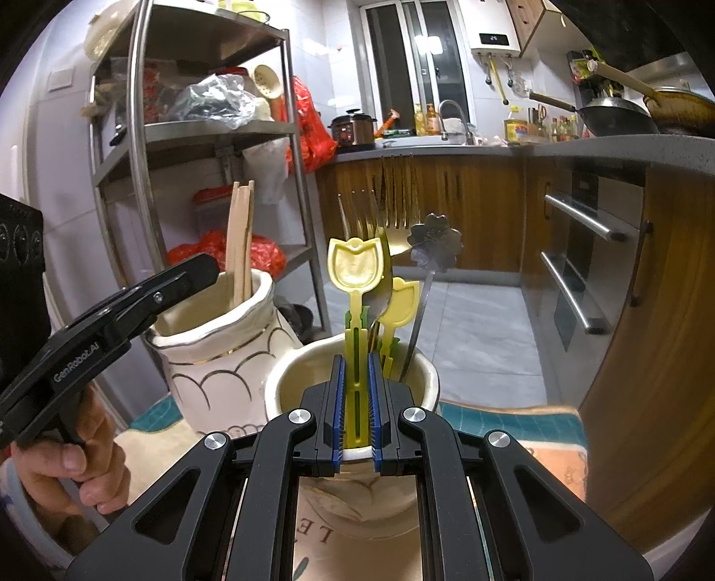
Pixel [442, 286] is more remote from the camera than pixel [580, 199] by 1.0 m.
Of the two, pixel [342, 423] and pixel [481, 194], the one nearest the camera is pixel [342, 423].
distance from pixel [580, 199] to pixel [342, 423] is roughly 0.8 m
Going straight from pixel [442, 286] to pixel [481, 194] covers 0.6 m.
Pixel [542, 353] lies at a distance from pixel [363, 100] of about 1.9 m.
